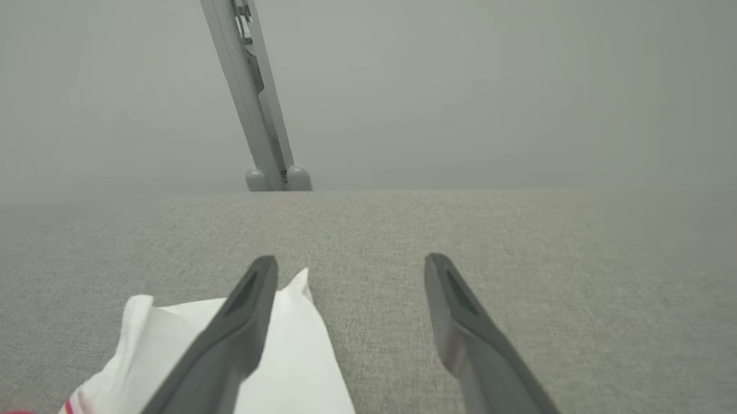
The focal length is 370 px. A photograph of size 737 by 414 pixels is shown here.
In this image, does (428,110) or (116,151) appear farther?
(116,151)

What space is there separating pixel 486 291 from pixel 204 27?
0.507 m

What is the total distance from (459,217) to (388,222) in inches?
1.94

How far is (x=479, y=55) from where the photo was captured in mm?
478

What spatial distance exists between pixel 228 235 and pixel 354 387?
0.511 ft

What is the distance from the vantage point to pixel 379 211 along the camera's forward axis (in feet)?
0.893

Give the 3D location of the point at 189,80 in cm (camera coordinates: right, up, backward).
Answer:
(-26.9, 19.1, -54.4)

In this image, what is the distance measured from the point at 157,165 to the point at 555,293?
0.680m

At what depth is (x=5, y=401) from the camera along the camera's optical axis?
0.158 m

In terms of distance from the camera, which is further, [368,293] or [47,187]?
[47,187]

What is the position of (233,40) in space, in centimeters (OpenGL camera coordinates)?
(-18.6, 22.9, -50.6)

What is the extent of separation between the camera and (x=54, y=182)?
0.720 meters

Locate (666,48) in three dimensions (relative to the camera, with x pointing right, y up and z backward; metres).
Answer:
(0.341, 0.182, -0.439)

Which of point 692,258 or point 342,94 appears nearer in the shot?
point 692,258

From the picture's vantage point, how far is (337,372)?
15.6 centimetres

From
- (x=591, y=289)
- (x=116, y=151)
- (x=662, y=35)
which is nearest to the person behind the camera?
(x=591, y=289)

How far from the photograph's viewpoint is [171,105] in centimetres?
57.5

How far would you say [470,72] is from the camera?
1.610 feet

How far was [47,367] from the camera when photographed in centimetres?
17.4

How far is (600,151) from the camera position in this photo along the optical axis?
52.4cm

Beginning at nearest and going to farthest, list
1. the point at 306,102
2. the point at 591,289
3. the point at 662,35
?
the point at 591,289, the point at 662,35, the point at 306,102

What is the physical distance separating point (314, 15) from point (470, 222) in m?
0.370

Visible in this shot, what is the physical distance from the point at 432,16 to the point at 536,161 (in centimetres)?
25.0
